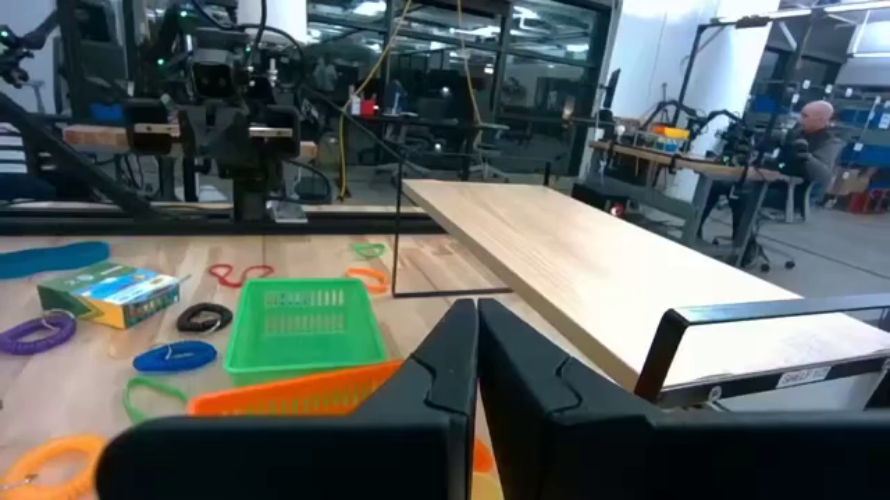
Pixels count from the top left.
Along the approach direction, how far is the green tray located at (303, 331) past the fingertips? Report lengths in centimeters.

29.9 cm ahead.

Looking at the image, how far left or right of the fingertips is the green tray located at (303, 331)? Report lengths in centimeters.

Around 15.0 cm left.

